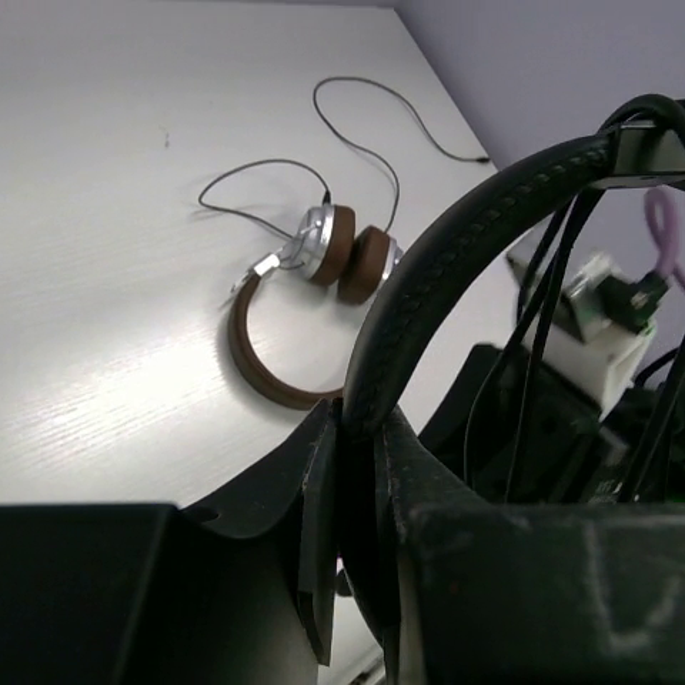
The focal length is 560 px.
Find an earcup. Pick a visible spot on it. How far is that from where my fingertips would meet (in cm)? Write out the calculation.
Where the fingertips would meet: pixel (358, 411), depth ~ 14.9 cm
Earcup: pixel (363, 277), depth ~ 53.6 cm
Ahead = object depth - fingertip depth = 53.6 - 14.9 = 38.7 cm
Right of the fingertips ~ -1.1 cm
Down from the fingertips ~ -8.6 cm
Total distance = sqrt(ahead**2 + right**2 + down**2) = sqrt(38.7**2 + (-1.1)**2 + (-8.6)**2) = 39.7 cm
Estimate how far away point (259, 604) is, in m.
0.055
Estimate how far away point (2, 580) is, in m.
0.032
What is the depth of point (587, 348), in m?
0.236
